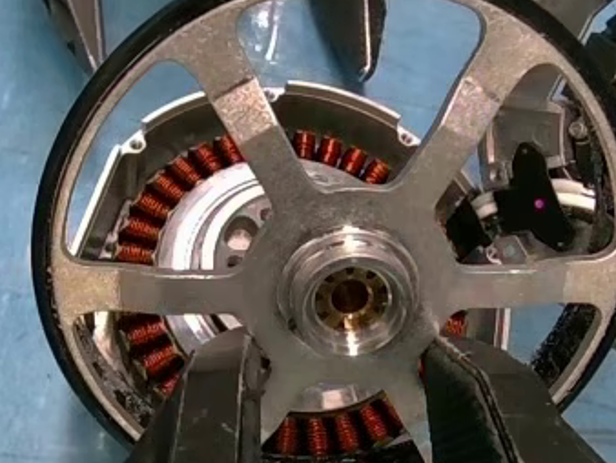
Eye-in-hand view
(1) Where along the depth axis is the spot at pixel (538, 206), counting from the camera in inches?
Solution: 6.0 inches
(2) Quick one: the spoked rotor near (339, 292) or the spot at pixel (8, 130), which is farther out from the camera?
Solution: The spot at pixel (8, 130)
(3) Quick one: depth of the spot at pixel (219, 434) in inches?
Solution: 2.8 inches
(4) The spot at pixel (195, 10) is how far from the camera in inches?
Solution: 3.5 inches
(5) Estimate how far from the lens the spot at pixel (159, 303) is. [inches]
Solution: 4.0 inches
